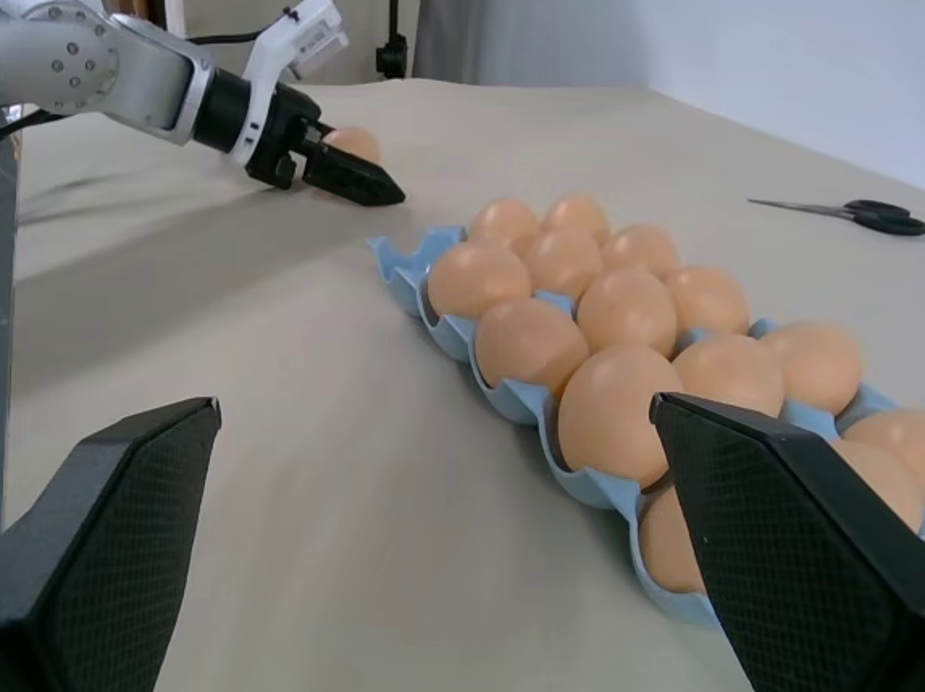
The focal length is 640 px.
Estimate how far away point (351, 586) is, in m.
0.20
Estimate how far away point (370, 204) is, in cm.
45.4
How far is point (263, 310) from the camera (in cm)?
32.9
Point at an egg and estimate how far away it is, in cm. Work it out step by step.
Location: (604, 429)
Edges: (607, 472), (628, 344)
Size in pixels = √((628 - 607)² + (472 - 344)²) = 130 px
True size ≈ 4.6 cm
Depth = focal length × true size / size in pixels = 640 × 4.6 / 130 = 22.6 cm
